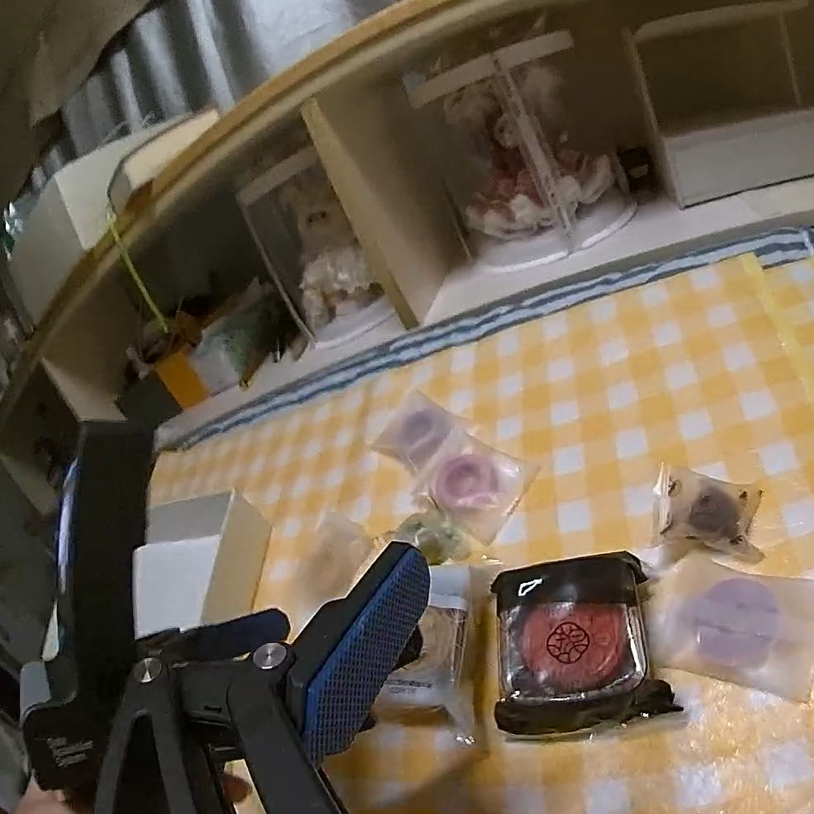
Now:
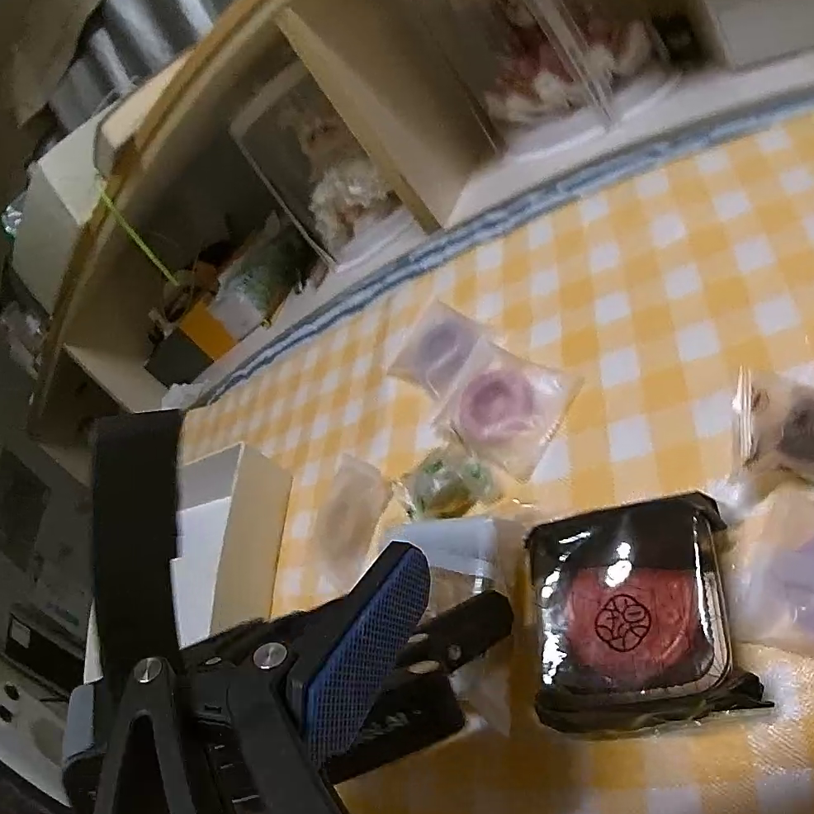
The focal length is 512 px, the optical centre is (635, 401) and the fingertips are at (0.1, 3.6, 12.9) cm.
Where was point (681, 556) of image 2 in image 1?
[613, 595]
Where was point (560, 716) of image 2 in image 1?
[516, 717]
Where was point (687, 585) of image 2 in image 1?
[617, 617]
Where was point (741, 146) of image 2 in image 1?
[678, 282]
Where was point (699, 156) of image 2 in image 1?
[643, 288]
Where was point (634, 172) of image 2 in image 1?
[589, 298]
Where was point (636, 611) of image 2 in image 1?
[578, 633]
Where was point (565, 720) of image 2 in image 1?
[520, 720]
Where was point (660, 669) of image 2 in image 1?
[596, 677]
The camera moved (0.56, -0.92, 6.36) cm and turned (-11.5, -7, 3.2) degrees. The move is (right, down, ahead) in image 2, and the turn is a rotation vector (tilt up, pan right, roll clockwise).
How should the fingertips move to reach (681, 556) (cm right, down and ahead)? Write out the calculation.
In image 1: (613, 595)
Lens distortion: too large to triangulate
Estimated depth ≈ 15.9 cm
Right of the camera ≈ 1.5 cm
Down from the camera ≈ 5.0 cm
From the fingertips = (right, down, depth) - fingertips = (1.5, 5.0, 15.9) - (0.1, 3.6, 12.9) = (1.4, 1.4, 3.0) cm
Between the fingers? no
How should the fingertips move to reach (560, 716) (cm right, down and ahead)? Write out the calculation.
In image 1: (516, 717)
Lens distortion: too large to triangulate
Estimated depth ≈ 14.8 cm
Right of the camera ≈ -2.5 cm
Down from the camera ≈ 10.7 cm
From the fingertips = (right, down, depth) - fingertips = (-2.5, 10.7, 14.8) - (0.1, 3.6, 12.9) = (-2.6, 7.1, 1.9) cm
Between the fingers? no
